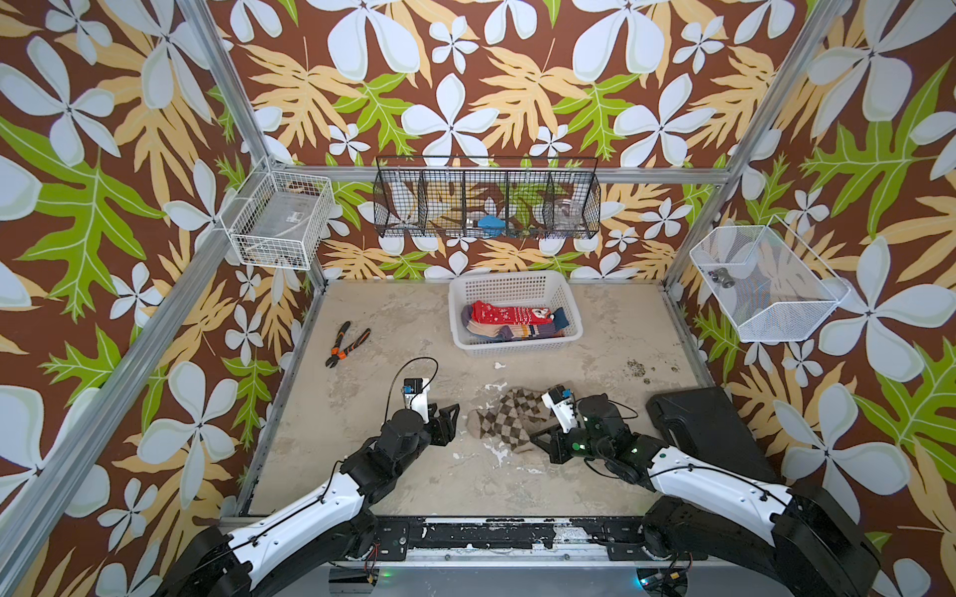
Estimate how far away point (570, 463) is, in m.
0.861
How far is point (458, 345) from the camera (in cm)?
94.9
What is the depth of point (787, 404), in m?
0.786
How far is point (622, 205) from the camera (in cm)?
104.7
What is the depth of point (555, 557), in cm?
74.8
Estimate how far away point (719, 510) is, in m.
0.513
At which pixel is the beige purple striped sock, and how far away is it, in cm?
(555, 328), 104.9 cm
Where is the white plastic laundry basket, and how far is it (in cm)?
(517, 309), 109.9 cm
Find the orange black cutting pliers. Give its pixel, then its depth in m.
(337, 354), 1.034 m
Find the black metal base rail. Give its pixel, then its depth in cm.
(622, 539), 75.4 cm
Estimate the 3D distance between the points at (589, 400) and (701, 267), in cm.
48.6
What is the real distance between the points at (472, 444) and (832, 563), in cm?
63.0
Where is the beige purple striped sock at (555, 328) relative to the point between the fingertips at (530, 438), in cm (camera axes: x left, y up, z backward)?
-10.6, 24.2, -22.6
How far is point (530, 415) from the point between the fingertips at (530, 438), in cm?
9.8
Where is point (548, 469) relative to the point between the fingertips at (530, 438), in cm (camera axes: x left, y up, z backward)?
-4.6, -8.4, -2.9
